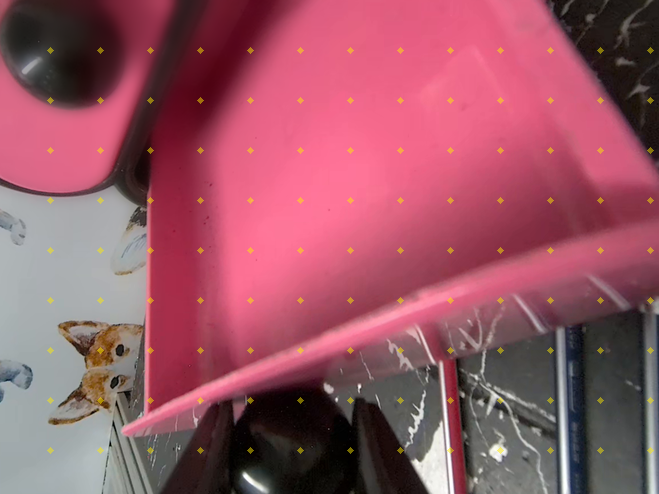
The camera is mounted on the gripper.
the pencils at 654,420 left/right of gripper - Right
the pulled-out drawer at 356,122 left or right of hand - Right
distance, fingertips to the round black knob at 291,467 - 0.02 m
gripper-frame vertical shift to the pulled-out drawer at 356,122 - Up: 0.06 m
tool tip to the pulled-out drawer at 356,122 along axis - 0.05 m
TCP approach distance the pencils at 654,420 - 0.01 m
